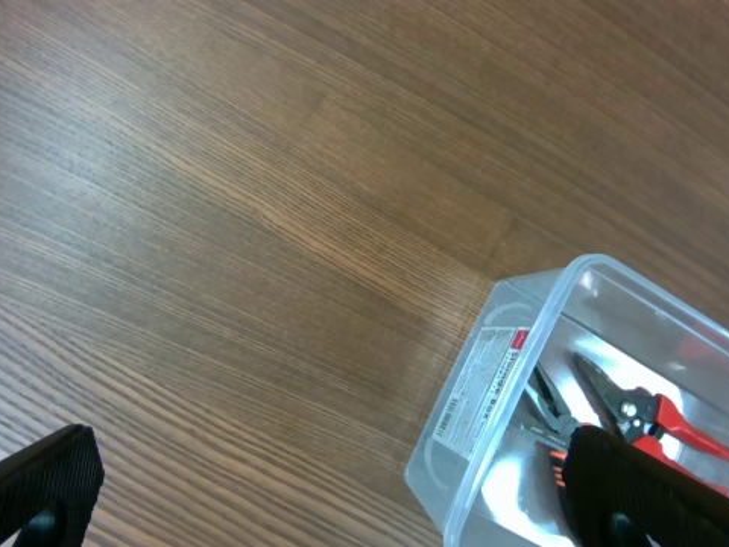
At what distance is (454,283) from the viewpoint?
35.9 cm

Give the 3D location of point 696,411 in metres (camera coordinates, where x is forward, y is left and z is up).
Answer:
(0.408, -0.267, -0.111)

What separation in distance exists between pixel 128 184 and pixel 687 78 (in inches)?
17.69

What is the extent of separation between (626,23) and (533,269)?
222mm

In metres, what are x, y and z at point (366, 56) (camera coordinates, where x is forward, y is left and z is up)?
(0.351, -0.001, 0.154)

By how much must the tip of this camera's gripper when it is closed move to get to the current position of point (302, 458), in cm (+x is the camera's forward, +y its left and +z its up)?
(22.9, 3.5, -8.8)

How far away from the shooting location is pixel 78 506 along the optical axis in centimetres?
8.5

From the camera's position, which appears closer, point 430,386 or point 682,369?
point 430,386

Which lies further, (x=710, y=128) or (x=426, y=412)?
(x=710, y=128)

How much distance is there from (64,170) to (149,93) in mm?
72

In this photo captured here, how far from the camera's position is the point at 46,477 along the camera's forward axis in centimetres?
7.5

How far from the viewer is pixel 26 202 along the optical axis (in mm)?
287

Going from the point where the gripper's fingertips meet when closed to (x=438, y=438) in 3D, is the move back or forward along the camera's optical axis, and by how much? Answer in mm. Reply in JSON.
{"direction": "forward", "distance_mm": 220}

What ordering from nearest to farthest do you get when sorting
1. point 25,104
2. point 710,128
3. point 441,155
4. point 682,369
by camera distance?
point 25,104, point 441,155, point 682,369, point 710,128

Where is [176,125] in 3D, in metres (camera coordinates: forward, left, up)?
(0.314, 0.122, 0.096)

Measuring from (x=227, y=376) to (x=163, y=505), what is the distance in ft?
0.290

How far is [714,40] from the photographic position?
0.435 m

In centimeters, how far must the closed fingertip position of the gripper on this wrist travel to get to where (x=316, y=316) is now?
23.7

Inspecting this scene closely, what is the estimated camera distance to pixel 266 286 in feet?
1.060

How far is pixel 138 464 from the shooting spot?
0.297m

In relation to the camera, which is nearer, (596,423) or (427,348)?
(427,348)

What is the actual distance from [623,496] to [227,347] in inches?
10.58

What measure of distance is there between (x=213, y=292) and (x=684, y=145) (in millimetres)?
395

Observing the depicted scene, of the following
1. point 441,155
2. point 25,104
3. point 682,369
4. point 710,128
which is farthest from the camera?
point 710,128

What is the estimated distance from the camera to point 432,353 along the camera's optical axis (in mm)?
352

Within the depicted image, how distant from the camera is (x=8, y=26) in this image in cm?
29.0

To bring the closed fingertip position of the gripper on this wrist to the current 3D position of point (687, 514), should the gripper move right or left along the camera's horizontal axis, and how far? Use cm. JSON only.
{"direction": "right", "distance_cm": 4.9}
